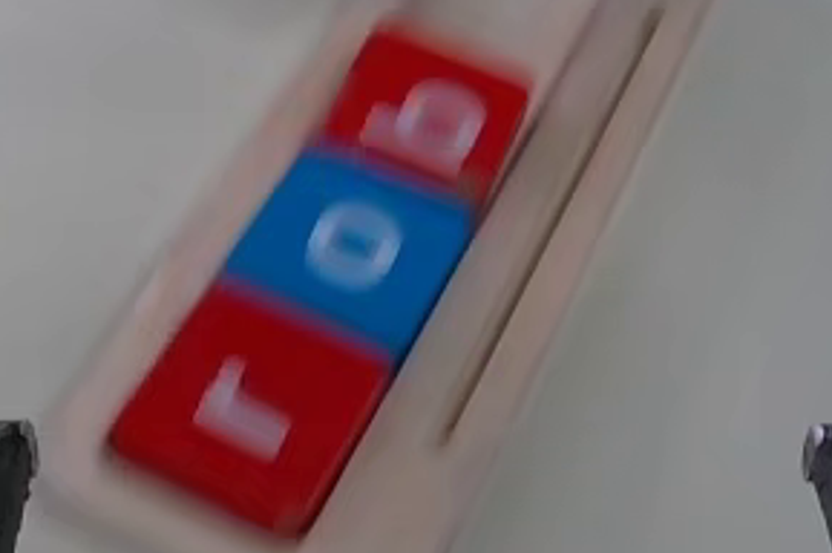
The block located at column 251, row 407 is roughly 32 mm across.
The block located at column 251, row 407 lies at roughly 167 mm from the camera.
